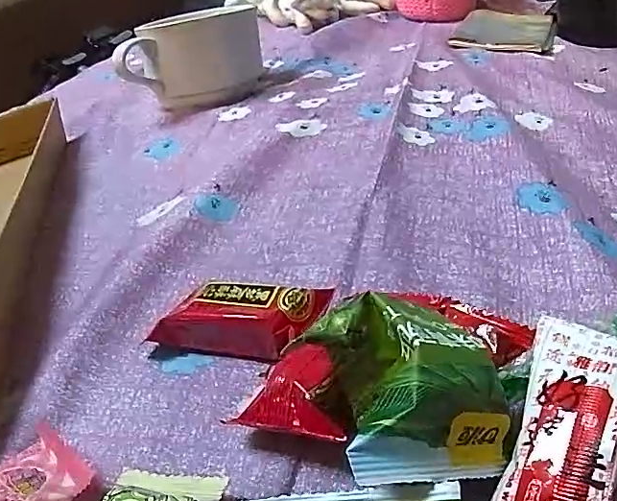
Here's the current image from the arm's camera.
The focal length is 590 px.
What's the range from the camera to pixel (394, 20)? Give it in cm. ~56.6cm
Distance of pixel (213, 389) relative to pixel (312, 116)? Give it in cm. ~20.7cm
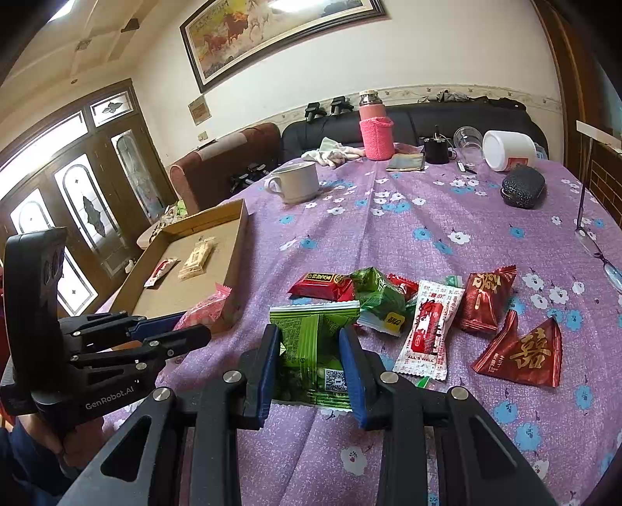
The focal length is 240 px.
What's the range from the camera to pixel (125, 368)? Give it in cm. ~9.8cm
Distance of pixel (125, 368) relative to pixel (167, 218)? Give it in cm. ~261.0cm
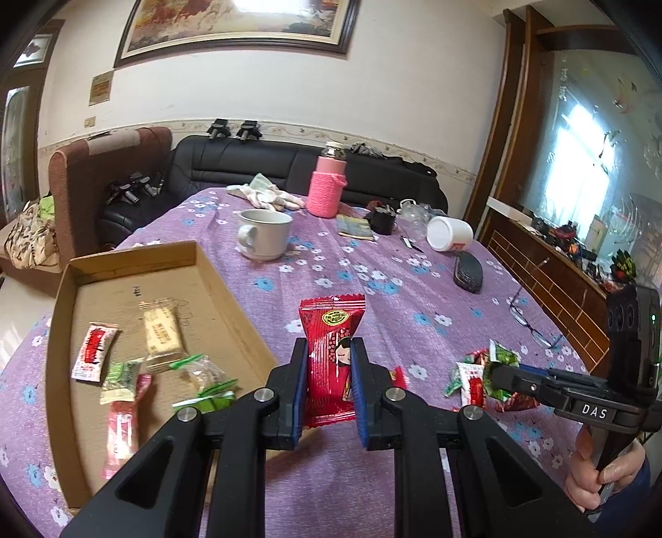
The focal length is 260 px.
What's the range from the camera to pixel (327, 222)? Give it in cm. ~59.5cm
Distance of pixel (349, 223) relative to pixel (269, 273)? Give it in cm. ~29.6cm
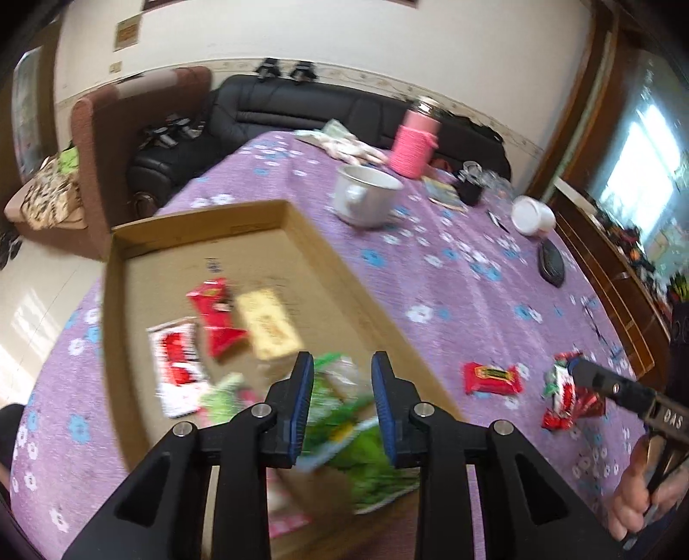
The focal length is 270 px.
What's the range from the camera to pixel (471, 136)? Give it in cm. ~125.1cm
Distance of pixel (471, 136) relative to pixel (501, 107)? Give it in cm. ~42.6cm
